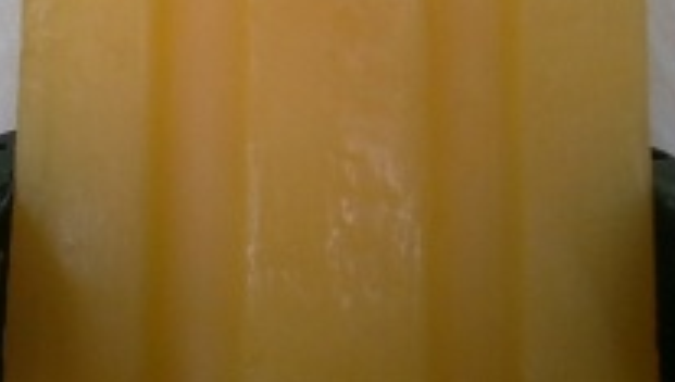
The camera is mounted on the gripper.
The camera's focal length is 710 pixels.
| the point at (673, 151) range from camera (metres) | 0.116 |
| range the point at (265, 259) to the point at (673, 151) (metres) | 0.074 |
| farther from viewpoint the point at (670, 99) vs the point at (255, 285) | point at (670, 99) |
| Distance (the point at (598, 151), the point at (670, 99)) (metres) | 0.046 |
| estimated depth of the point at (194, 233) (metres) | 0.072 |
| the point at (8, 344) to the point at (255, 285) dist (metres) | 0.027 |
